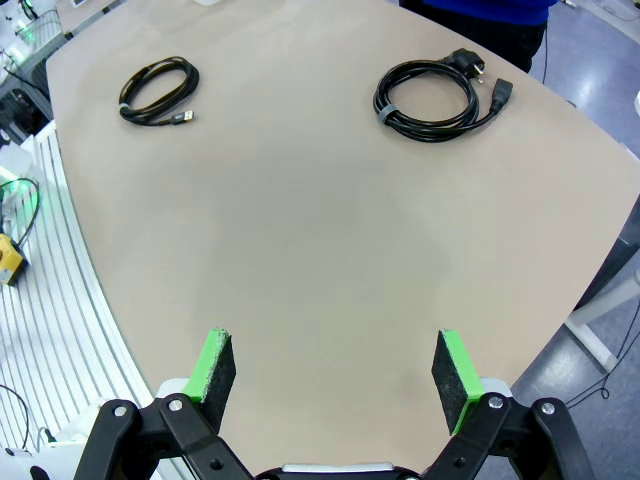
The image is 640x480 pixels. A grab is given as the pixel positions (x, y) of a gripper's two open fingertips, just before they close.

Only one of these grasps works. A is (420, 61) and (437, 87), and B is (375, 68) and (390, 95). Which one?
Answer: A

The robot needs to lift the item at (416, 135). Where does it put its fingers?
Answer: [[453, 110], [473, 141]]

